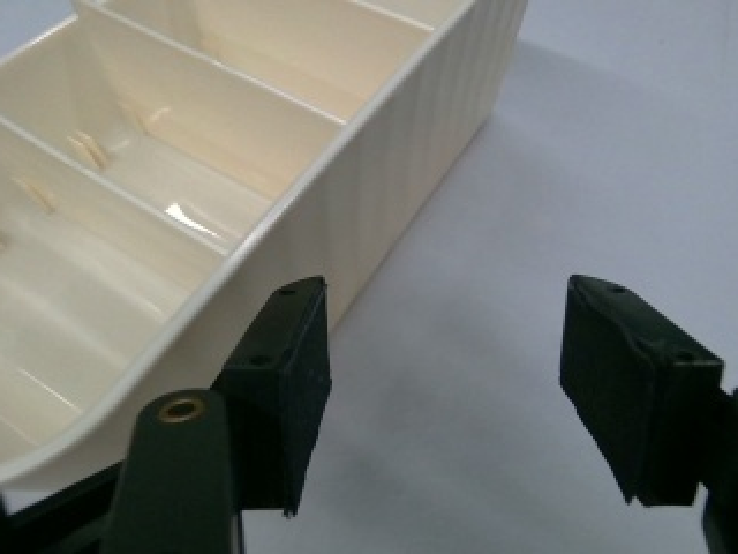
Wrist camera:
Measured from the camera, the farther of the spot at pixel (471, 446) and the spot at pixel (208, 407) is the spot at pixel (471, 446).
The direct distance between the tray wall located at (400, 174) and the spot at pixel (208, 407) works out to 0.102 m.
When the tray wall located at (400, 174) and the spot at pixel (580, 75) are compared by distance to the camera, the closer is the tray wall located at (400, 174).
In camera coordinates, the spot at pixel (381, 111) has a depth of 0.111 m.
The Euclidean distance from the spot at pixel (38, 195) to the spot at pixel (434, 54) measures 0.162 m.
